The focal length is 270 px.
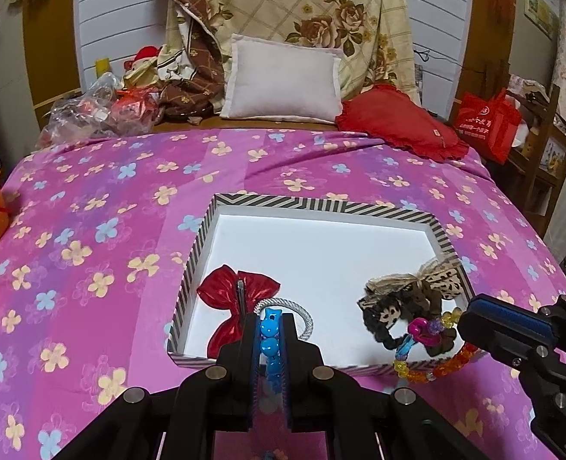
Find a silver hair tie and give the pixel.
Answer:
(305, 315)

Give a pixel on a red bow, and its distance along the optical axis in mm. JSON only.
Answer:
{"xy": [239, 298], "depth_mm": 246}

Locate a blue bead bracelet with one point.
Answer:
[271, 348]

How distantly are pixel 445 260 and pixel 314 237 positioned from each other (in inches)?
6.85

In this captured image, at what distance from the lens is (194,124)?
0.764 meters

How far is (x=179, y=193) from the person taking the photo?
381mm

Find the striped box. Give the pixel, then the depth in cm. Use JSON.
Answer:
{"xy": [314, 202], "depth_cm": 35.4}

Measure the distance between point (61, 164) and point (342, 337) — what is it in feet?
2.371

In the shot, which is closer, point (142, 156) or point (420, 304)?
point (420, 304)

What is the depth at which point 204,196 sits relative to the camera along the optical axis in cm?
39.2

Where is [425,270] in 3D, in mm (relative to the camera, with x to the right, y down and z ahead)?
(167, 43, 275)

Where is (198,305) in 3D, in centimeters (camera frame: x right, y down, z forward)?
(-8.7, 7.7, 25.5)

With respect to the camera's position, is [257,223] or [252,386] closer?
[252,386]

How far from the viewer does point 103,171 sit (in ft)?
1.516

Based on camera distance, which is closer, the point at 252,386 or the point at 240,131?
the point at 252,386

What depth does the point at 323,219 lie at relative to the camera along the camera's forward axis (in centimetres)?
37.0

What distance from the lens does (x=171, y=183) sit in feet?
1.411

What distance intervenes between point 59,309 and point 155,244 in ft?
0.516

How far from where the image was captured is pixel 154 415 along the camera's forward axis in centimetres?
5.6

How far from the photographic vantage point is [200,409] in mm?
57

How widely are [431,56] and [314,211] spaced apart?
43.47 inches
